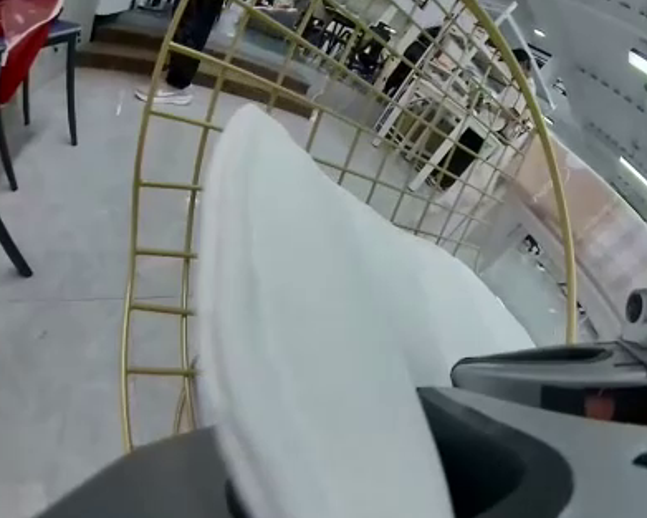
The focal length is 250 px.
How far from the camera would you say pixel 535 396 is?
0.250ft

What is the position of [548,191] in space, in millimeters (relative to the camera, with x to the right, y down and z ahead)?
(583, -195, 478)

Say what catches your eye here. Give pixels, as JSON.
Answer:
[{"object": "cushion", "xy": [315, 396]}]

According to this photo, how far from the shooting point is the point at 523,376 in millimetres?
82

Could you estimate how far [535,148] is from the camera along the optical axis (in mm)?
505

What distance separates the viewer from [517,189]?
0.565m

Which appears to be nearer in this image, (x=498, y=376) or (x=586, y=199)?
(x=498, y=376)

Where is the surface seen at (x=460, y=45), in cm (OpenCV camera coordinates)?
(127.5, -231.2, 190.3)

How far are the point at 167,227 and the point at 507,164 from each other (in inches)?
41.36

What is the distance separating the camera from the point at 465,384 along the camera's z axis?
0.110 meters

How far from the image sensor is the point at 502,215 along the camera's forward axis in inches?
27.50

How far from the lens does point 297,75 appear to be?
6.640 ft

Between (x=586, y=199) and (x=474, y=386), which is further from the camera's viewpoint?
(x=586, y=199)

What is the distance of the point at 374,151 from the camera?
2172mm

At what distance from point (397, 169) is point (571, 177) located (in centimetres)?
180.3

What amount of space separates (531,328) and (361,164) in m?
1.769

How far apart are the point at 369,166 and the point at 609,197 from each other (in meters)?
1.643
